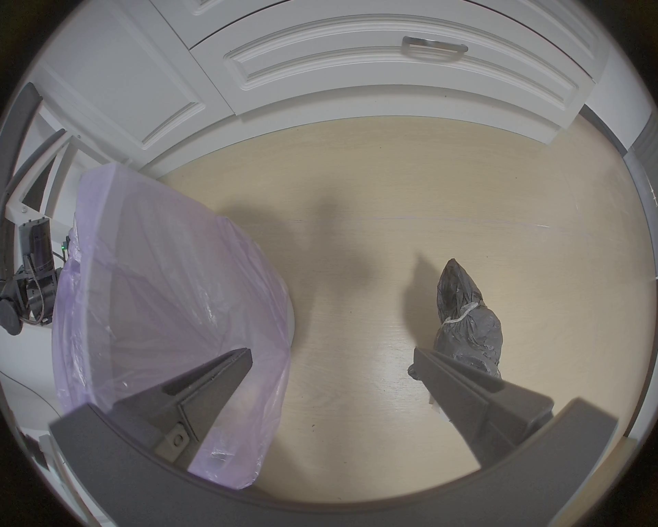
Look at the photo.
1. is point <302, 302> behind point <457, 385> depth-wise
yes
2. i need the depth for point <460, 192>
I need it in m.
0.244 m
3. Depth estimate for point <364, 215>, please. I need it in m.
0.270 m
